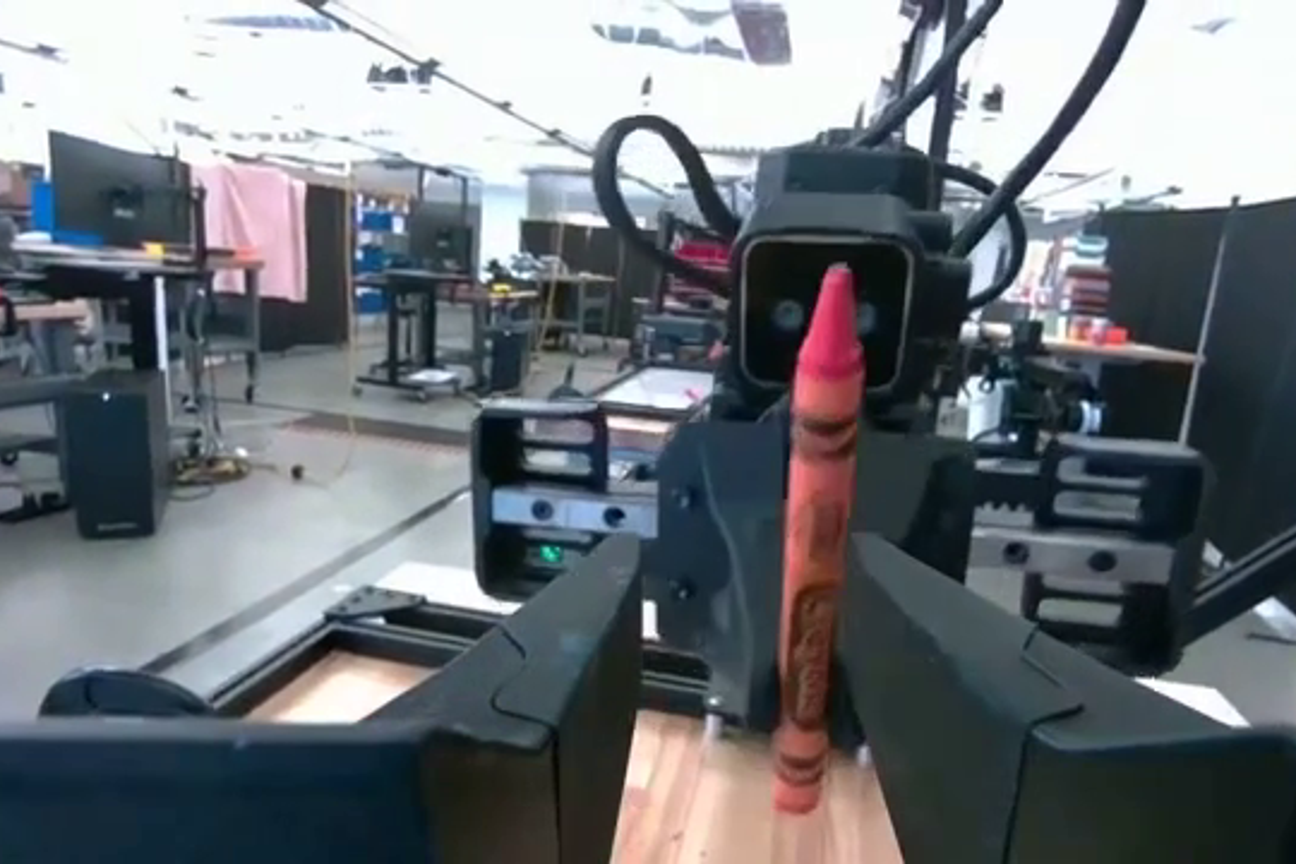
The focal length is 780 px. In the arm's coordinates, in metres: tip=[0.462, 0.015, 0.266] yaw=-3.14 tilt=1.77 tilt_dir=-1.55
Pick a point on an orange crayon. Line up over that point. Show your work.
Orange crayon: at (831, 373)
Spot straight below the gripper: (751, 574)
Error right in the image: about 0.007 m
Error up in the image: about -0.008 m, after correcting for the viewing angle (in raw pixels, the point is above the landing spot)
Image right, in the arm's axes = (cos(yaw), sin(yaw)) = (cos(-3.14), sin(-3.14)) = (-1.000, -0.002)
Image up, in the arm's axes = (-sin(yaw), cos(yaw)) = (0.002, -1.000)
Move = error right * image right + error up * image up = 0.007 * (-1.000, -0.002) + (-0.008) * (0.002, -1.000) = (-0.007, 0.008) m
Target = tip + move = (0.462, 0.015) + (-0.007, 0.008) = (0.455, 0.023) m
Distance to move = sqrt((-0.007)^2 + 0.008^2) = 0.011 m
Lined up already (within 0.02 m)? 0.011 < 0.02, so yes
